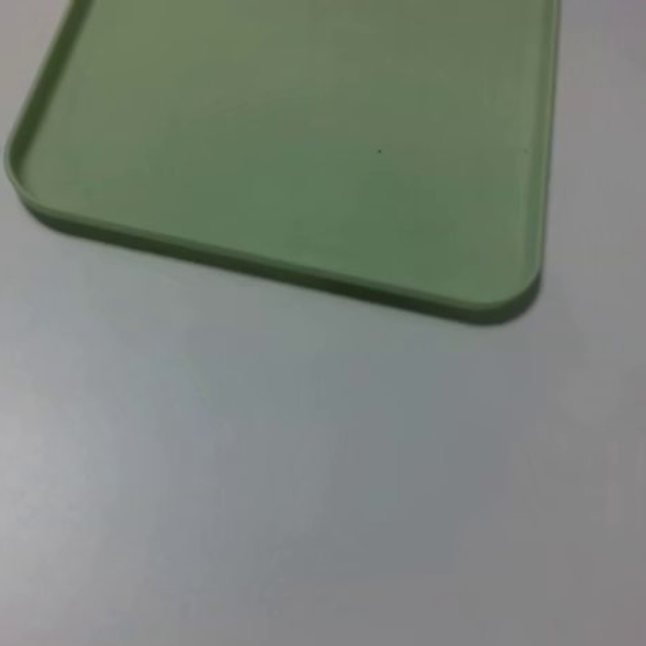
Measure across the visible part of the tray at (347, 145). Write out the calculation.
Actual size ≈ 28.5 cm
Edge pixels: (6, 158), (548, 158)
Apparent size = 548 - 6 = 542 px
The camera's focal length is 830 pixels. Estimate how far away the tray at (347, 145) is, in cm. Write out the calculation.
Depth = focal length × actual size / apparent size = 830 × 28.5 / 542 = 43.6 cm
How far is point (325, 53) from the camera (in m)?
0.482
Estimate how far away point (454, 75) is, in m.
0.485
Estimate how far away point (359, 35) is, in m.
0.490
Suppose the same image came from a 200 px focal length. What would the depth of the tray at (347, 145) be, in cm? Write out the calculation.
Depth = focal length × actual size / apparent size = 200 × 28.5 / 542 = 10.5 cm
